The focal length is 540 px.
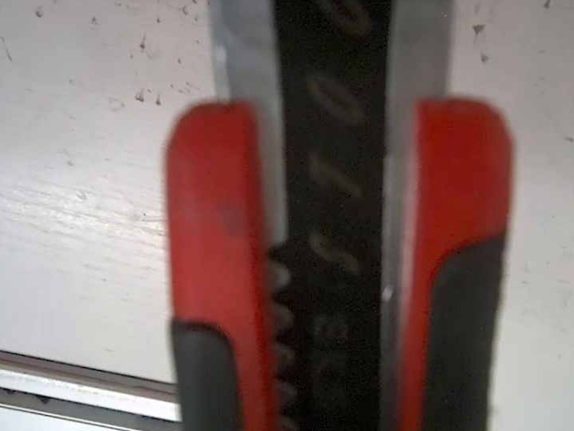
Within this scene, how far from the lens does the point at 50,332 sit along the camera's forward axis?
241 mm

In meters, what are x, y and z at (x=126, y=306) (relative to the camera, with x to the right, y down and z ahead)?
(-0.066, 0.037, 0.235)

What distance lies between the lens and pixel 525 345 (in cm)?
22.2

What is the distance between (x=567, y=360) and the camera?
222 mm

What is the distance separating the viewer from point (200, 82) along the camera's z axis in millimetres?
207

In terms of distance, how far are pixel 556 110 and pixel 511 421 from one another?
0.427 ft

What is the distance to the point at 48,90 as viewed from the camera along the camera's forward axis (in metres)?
0.214

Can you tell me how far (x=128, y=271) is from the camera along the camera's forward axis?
230 mm

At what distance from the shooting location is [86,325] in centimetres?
23.9

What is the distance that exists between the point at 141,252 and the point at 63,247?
0.031 m

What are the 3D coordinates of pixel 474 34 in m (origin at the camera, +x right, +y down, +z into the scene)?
(0.069, -0.061, 0.193)

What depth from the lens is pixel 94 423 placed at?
0.826ft

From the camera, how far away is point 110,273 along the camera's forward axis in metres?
0.231

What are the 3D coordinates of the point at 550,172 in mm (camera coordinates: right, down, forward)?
(104, -15, 203)
